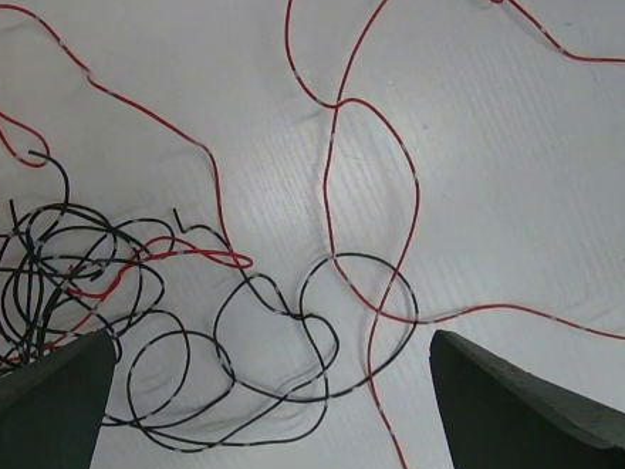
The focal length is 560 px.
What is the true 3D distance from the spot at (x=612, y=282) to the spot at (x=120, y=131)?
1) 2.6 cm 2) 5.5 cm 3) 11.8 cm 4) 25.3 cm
4)
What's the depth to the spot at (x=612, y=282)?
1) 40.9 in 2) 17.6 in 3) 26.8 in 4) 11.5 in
4)
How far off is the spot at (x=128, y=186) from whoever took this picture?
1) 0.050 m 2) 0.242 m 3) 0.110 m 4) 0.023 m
2)
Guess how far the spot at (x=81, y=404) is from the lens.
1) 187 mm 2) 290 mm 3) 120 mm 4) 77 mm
3)
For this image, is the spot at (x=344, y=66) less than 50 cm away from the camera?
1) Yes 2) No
1)
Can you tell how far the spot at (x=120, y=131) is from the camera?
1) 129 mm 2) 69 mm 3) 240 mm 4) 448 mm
3)
